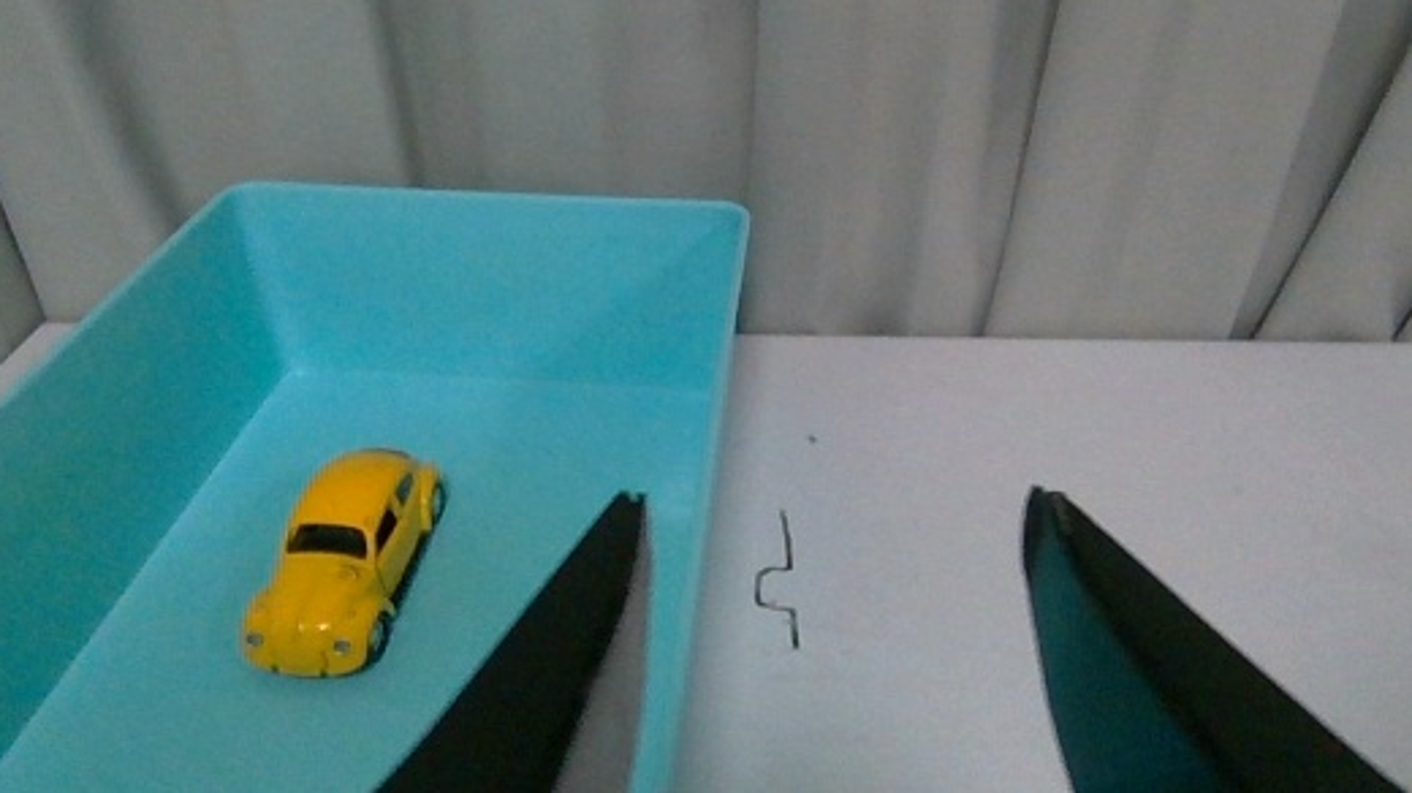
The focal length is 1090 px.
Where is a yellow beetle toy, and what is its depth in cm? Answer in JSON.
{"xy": [346, 560], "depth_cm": 38.4}
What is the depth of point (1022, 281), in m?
0.548
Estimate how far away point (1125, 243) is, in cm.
52.8
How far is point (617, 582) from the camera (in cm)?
8.5
